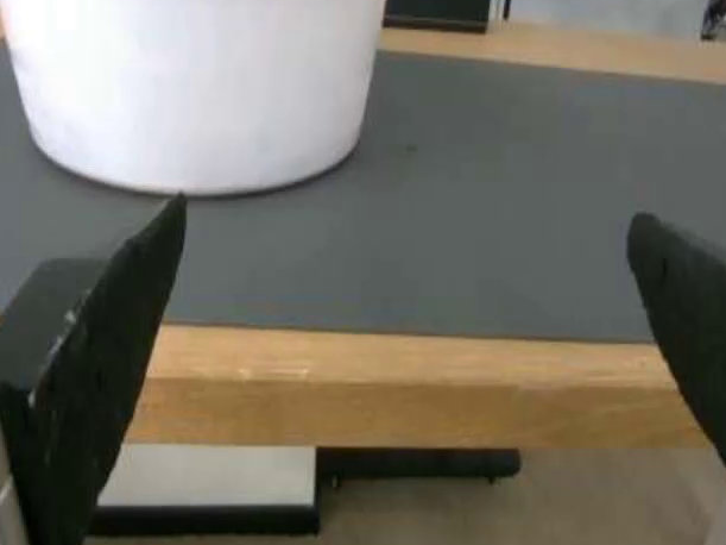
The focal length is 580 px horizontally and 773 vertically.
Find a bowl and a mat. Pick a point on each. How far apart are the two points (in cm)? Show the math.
Bowl: at (189, 57), depth ≈ 25.4 cm
Mat: at (529, 194), depth ≈ 33.6 cm
Gap in the image plane ≈ 17.9 cm
Depth gap = 33.6 - 25.4 = 8.2 cm
Straight-line distance = sqrt(gap in the image plane^2 + depth gap^2) = sqrt(17.9^2 + 8.2^2) = 19.7 cm
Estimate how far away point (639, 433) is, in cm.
22.9
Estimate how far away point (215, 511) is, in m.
1.072
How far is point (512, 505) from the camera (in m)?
1.194
